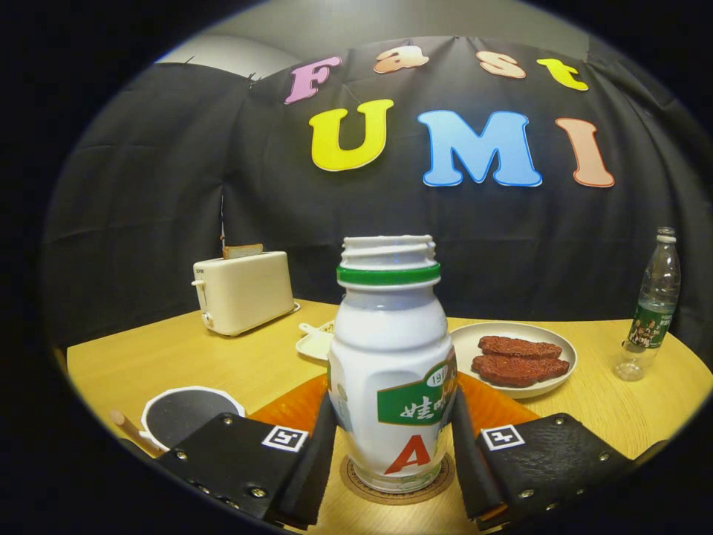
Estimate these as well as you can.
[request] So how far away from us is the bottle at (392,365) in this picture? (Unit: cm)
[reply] Looking through the camera, the bottle at (392,365) is about 8.0 centimeters away.
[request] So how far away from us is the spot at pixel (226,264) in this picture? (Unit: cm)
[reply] Looking through the camera, the spot at pixel (226,264) is about 44.0 centimeters away.
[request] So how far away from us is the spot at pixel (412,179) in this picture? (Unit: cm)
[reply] Looking through the camera, the spot at pixel (412,179) is about 67.6 centimeters away.
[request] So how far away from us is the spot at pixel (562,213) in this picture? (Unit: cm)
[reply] Looking through the camera, the spot at pixel (562,213) is about 46.9 centimeters away.
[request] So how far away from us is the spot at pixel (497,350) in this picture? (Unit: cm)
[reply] Looking through the camera, the spot at pixel (497,350) is about 23.8 centimeters away.
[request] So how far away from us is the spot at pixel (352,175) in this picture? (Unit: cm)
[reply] Looking through the camera, the spot at pixel (352,175) is about 78.2 centimeters away.
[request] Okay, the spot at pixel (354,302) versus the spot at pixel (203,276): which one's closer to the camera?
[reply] In this photo, of the spot at pixel (354,302) and the spot at pixel (203,276), the one closer to the camera is the spot at pixel (354,302).
